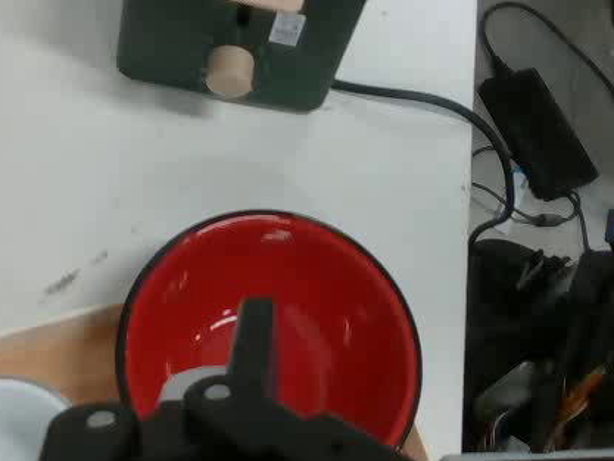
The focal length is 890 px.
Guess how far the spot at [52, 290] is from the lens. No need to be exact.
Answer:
50 centimeters.
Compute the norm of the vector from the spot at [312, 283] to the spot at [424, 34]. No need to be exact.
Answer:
23 centimeters.
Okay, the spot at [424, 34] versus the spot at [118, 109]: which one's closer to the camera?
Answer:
The spot at [118, 109].
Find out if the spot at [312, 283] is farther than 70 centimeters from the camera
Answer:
No.
